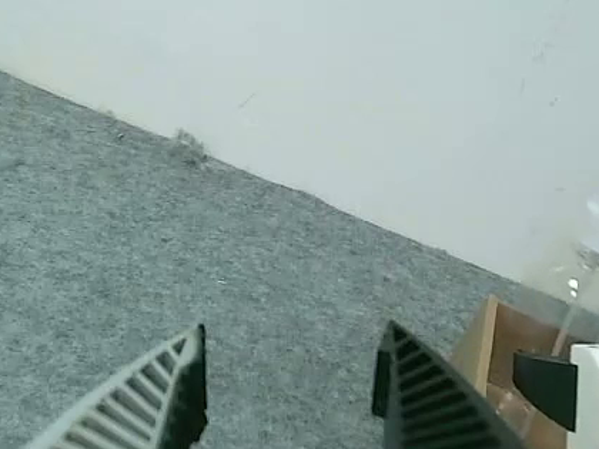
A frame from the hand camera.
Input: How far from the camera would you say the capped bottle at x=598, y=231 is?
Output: 289 millimetres.
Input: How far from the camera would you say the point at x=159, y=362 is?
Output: 117 millimetres.
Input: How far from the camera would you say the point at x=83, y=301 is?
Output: 340 millimetres.
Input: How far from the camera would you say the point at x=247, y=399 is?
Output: 310 millimetres.
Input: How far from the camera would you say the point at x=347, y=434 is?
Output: 310 millimetres.
